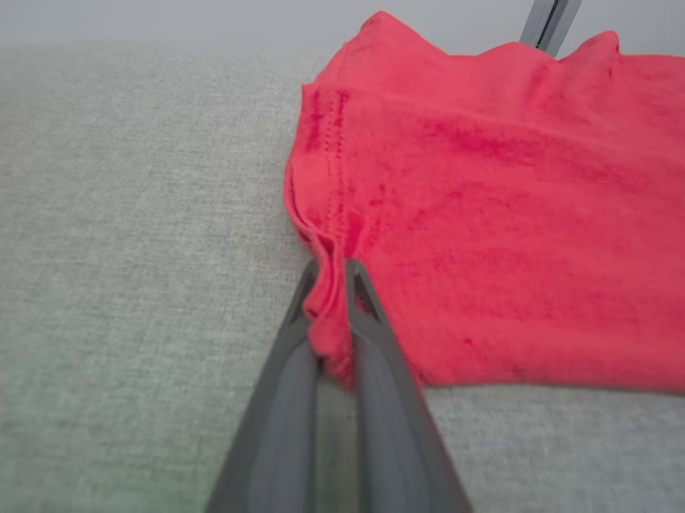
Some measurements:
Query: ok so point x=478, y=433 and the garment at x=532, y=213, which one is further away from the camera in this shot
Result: garment at x=532, y=213
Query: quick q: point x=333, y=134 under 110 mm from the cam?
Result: No
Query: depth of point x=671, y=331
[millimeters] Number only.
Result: 95
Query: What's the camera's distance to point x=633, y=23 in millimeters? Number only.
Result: 467
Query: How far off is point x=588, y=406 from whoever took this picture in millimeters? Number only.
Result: 85
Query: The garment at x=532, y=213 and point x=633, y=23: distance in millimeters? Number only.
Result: 592
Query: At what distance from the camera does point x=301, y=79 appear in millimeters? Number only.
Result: 202
